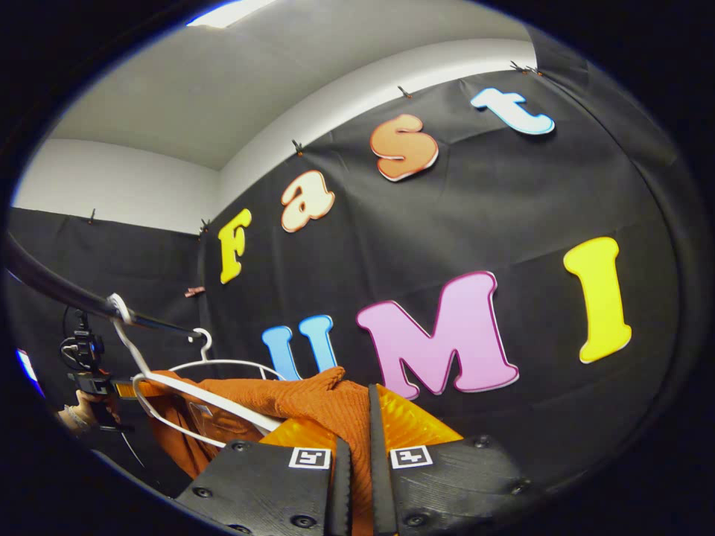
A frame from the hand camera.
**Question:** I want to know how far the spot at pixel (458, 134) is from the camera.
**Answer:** 52.3 cm.

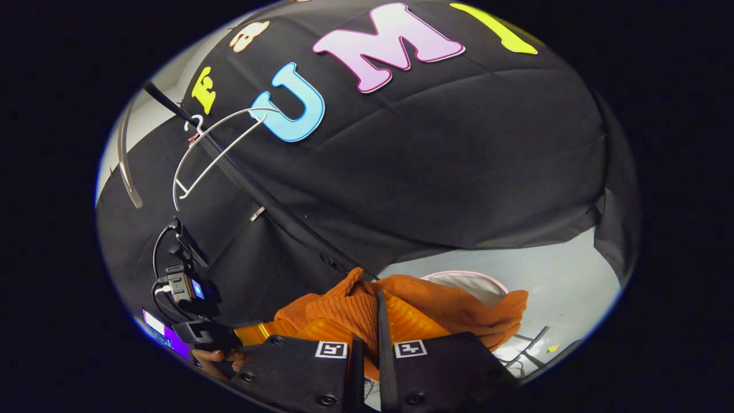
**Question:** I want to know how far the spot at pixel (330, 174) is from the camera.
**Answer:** 65.8 cm.

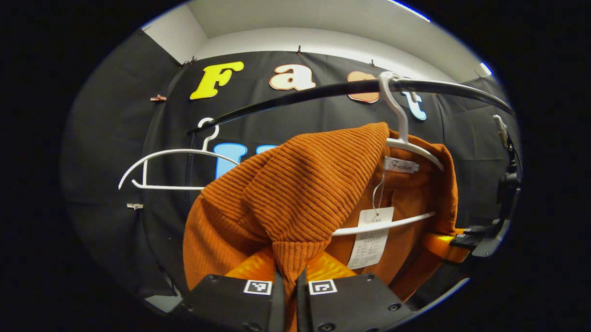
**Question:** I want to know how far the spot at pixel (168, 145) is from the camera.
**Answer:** 62.5 cm.

